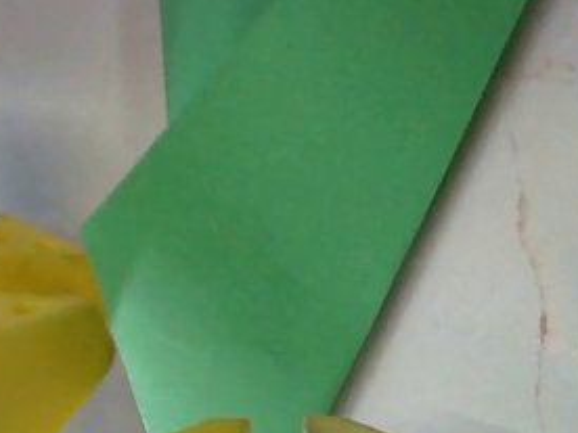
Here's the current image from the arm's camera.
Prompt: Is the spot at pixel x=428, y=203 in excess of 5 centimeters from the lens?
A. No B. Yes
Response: B.

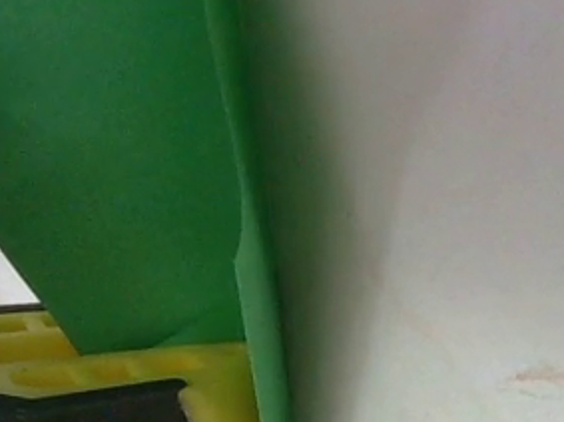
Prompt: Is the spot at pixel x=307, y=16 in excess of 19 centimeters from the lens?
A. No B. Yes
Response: A.

